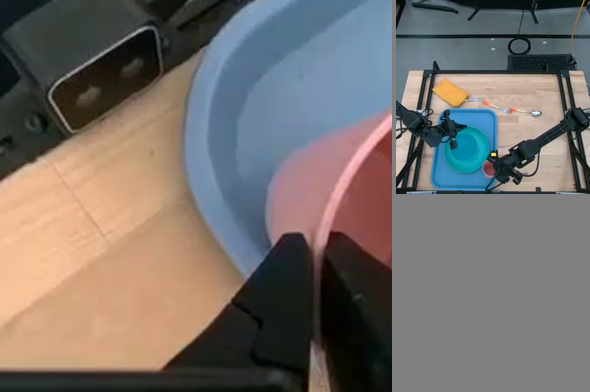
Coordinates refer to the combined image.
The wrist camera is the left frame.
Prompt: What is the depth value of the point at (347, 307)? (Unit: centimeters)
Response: 7.5 cm

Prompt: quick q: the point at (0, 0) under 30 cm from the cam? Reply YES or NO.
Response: NO

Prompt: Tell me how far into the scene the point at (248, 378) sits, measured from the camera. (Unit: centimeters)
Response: 3.6 cm

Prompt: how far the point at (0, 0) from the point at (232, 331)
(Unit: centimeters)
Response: 53.0 cm

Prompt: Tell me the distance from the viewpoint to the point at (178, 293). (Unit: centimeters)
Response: 22.2 cm

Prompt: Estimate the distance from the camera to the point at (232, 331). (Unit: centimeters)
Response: 6.7 cm

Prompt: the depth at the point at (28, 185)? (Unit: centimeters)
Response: 22.5 cm

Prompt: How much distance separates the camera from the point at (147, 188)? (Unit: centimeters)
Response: 22.6 cm

